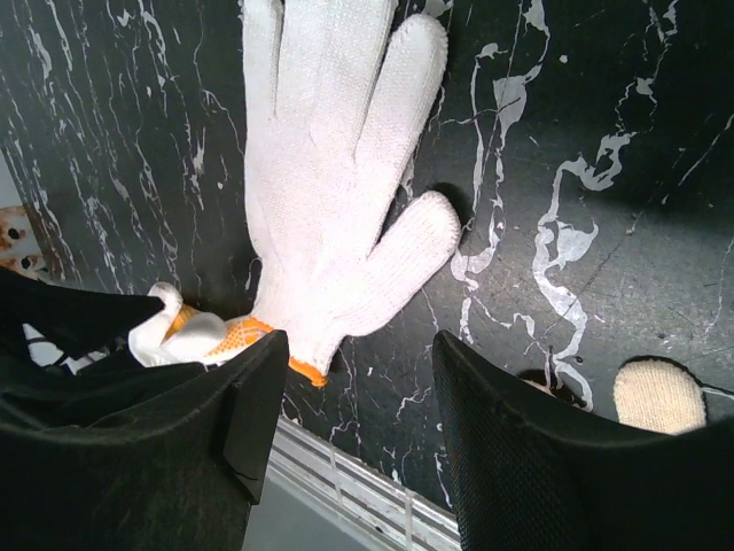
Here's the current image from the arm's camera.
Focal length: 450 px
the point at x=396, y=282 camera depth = 0.24 m
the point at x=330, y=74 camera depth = 0.21 m
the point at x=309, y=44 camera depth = 0.21 m
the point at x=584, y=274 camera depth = 0.18 m
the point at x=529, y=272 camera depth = 0.20 m
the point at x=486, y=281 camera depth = 0.21 m
